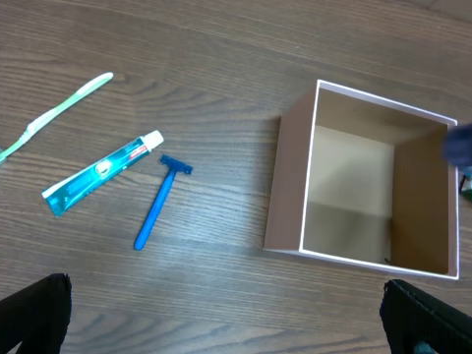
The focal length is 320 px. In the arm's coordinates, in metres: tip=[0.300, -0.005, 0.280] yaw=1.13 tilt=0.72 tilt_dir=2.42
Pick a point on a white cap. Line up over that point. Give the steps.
White cap: pixel (153, 139)
Where the gripper would land: (166, 260)
Gap right in the image: about -0.024 m
Gap up in the image: about 0.139 m
Image right, in the arm's axes = (cos(yaw), sin(yaw)) = (cos(1.13), sin(1.13)) = (0.427, 0.904)
Image up, in the arm's axes = (-sin(yaw), cos(yaw)) = (-0.904, 0.427)
Move = gap right * image right + gap up * image up = -0.024 * (0.427, 0.904) + 0.139 * (-0.904, 0.427) = (-0.136, 0.038) m
Target = tip + move = (0.300, -0.005) + (-0.136, 0.038) = (0.164, 0.033) m
Length of the move = sqrt((-0.136)^2 + 0.038^2) = 0.141 m
Lined up to begin with (within 0.02 m)? 0.141 >= 0.02, so no
